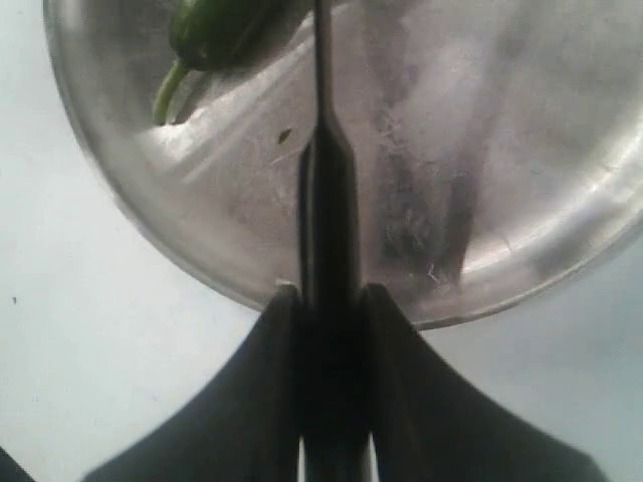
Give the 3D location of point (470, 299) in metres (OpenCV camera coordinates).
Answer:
(0.059, 0.031, 0.197)

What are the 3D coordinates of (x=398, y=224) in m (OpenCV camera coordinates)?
(0.032, 0.002, 0.201)

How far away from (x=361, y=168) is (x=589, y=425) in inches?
5.37

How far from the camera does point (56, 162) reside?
240 millimetres

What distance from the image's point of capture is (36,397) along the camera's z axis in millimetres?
253

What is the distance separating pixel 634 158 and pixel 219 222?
164 millimetres

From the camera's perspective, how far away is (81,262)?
24.2 cm

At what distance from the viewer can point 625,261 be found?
0.627ft

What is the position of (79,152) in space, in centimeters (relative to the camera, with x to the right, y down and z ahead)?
(-11.4, -3.2, 23.6)

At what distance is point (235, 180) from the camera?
213 mm

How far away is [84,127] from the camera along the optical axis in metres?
0.232

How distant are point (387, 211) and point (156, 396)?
0.468ft

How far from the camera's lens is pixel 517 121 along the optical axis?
0.188m

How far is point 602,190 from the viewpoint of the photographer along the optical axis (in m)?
0.185

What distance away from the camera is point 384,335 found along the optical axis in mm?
92

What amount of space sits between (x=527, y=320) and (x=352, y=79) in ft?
0.393

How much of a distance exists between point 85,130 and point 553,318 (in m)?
0.219

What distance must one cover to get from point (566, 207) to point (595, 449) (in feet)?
0.321
